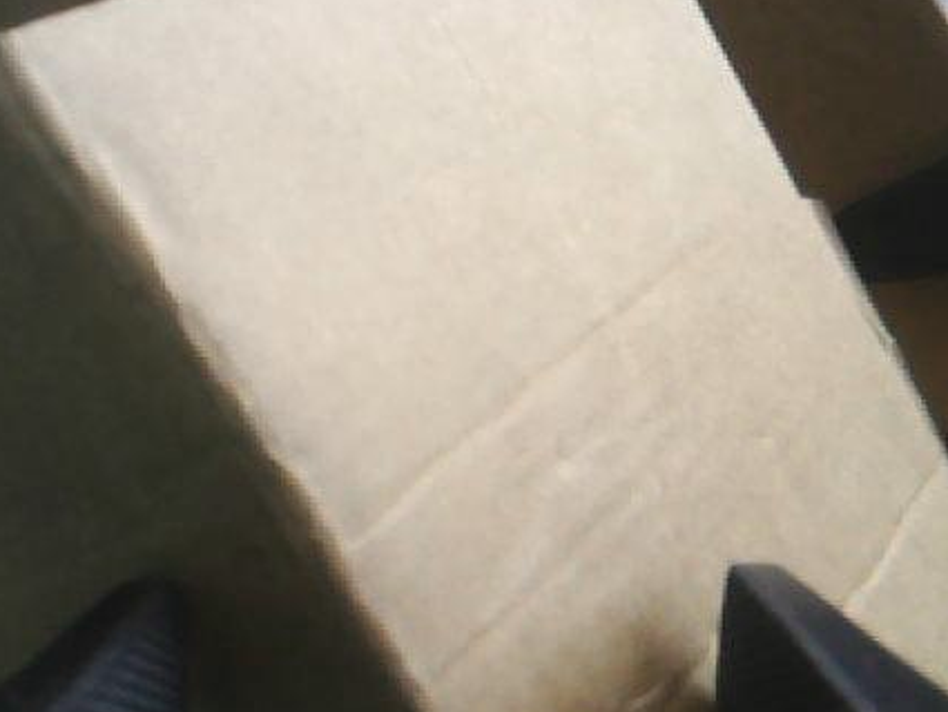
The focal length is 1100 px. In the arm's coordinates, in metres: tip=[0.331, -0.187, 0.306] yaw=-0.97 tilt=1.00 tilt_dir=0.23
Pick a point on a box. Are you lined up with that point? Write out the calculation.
Box: at (340, 260)
Where the gripper would land if it went straight down: (458, 648)
Error right in the image: about -0.022 m
Error up in the image: about 0.033 m
Image right, in the arm's axes = (cos(yaw), sin(yaw)) = (cos(-0.97), sin(-0.97)) = (0.565, -0.825)
Image up, in the arm's axes = (-sin(yaw), cos(yaw)) = (0.825, 0.565)
Move = error right * image right + error up * image up = -0.022 * (0.565, -0.825) + 0.033 * (0.825, 0.565) = (0.015, 0.037) m
New position = tip + move = (0.331, -0.187) + (0.015, 0.037) = (0.346, -0.150) m
Distance to move = sqrt(0.015^2 + 0.037^2) = 0.040 m
Lined up (within 0.02 m)? 0.040 >= 0.02, so no
